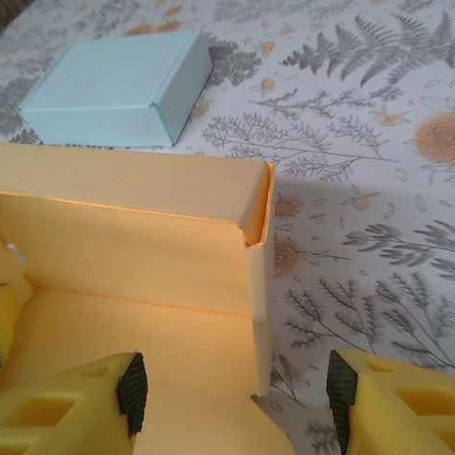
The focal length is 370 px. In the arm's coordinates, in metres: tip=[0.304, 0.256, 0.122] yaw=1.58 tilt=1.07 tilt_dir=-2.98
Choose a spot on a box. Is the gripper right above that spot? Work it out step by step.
Box: pixel (126, 92)
Spot straight below the gripper: (296, 424)
Offset right in the picture ≈ -0.105 m
Offset up in the picture ≈ 0.238 m
Picture right, in the arm's axes = (cos(yaw), sin(yaw)) = (cos(1.58), sin(1.58)) = (-0.009, 1.000)
Picture up, in the arm's axes = (-sin(yaw), cos(yaw)) = (-1.000, -0.009)
Move = offset right · picture right + offset up · picture up = -0.105 · (-0.009, 1.000) + 0.238 · (-1.000, -0.009) = (-0.237, -0.107) m
Target = tip + move = (0.304, 0.256) + (-0.237, -0.107) = (0.067, 0.149) m
Distance to move = √((-0.237)² + (-0.107)²) = 0.260 m
Lined up (within 0.02 m)? 0.260 ≥ 0.02, so no
